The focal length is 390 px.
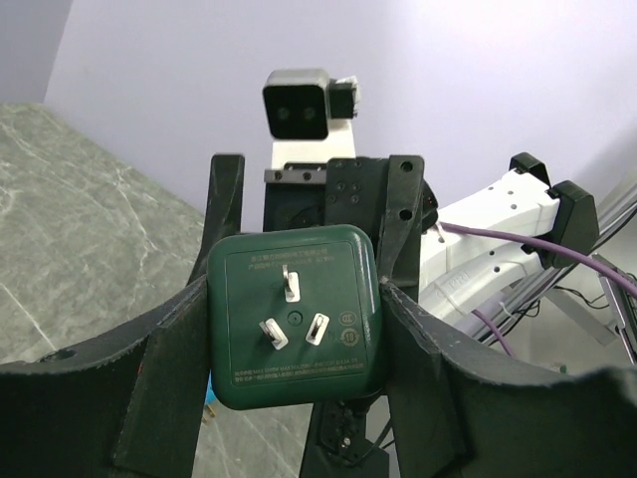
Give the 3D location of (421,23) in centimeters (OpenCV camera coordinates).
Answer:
(16.9, -35.2, 62.4)

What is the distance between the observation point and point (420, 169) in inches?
9.09

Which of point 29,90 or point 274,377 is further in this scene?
point 29,90

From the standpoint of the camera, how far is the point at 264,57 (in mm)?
680

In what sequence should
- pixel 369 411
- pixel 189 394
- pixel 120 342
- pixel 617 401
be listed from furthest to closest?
pixel 369 411 > pixel 189 394 > pixel 120 342 > pixel 617 401

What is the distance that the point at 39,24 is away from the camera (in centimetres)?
66.4

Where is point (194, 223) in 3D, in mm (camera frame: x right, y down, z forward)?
(-231, -34, 733)

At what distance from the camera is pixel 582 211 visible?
0.40 m

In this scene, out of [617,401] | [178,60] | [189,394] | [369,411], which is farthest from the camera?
[178,60]

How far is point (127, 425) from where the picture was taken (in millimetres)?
75

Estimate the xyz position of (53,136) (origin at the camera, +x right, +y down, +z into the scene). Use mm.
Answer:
(-472, -187, 689)

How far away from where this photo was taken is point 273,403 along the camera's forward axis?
120mm

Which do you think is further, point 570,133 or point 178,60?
point 178,60

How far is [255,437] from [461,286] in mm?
301

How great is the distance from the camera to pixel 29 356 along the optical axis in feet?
1.24

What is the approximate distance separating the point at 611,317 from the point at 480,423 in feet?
2.88

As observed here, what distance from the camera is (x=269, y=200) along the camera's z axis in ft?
0.90

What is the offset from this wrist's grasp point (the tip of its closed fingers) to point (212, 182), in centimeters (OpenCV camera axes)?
(-6.0, -5.4, 9.4)

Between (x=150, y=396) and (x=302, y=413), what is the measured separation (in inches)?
18.74

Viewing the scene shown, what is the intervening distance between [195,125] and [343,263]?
69.9 cm

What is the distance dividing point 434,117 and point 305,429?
536mm

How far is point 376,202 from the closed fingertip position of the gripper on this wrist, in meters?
0.11

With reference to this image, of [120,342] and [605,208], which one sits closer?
[120,342]

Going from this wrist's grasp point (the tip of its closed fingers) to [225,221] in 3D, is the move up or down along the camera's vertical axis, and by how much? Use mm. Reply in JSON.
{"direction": "up", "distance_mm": 29}

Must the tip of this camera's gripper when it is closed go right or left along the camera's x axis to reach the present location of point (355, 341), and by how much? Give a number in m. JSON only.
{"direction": "right", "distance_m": 0.018}

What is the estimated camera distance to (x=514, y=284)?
75.4 centimetres

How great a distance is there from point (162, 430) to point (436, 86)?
684 millimetres
